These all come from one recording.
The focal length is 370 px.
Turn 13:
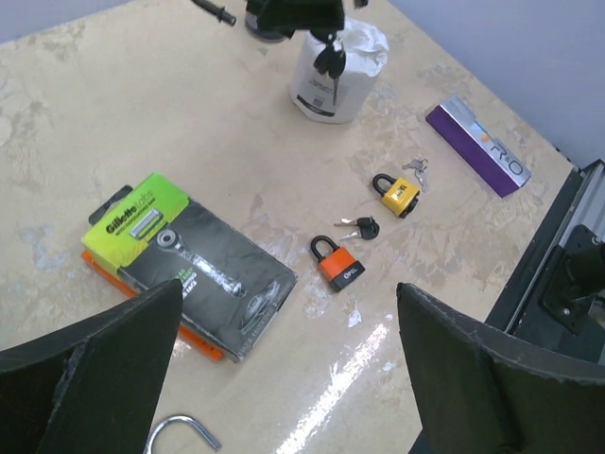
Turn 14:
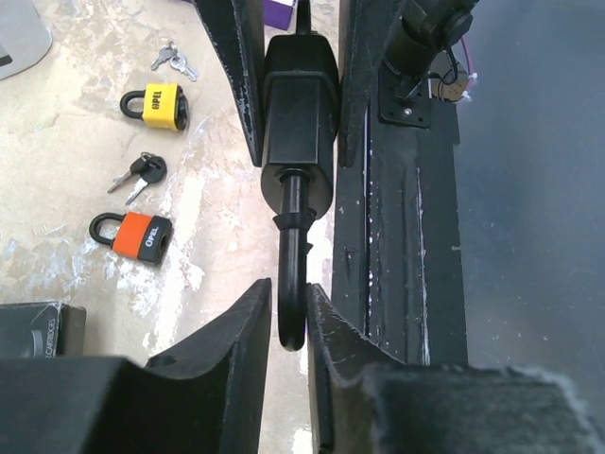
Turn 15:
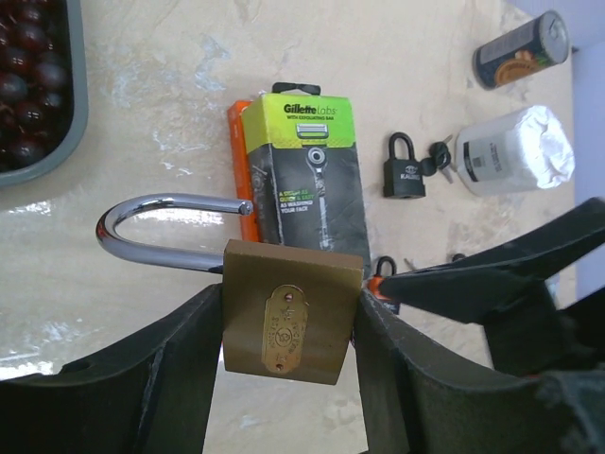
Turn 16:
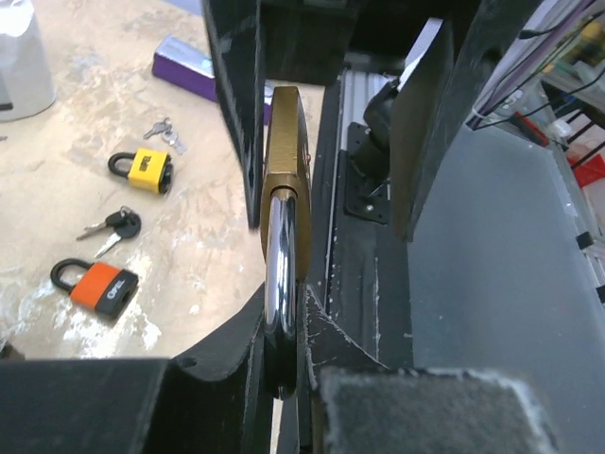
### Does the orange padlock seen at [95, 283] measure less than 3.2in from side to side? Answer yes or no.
yes

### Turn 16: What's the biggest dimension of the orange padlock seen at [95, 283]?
3.0in

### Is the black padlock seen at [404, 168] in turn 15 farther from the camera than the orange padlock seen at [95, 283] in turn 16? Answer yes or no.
yes

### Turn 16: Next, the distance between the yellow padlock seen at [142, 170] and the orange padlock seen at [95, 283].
5.5in

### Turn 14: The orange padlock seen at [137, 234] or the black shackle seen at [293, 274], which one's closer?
the black shackle

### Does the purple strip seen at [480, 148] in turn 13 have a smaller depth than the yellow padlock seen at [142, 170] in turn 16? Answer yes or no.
no

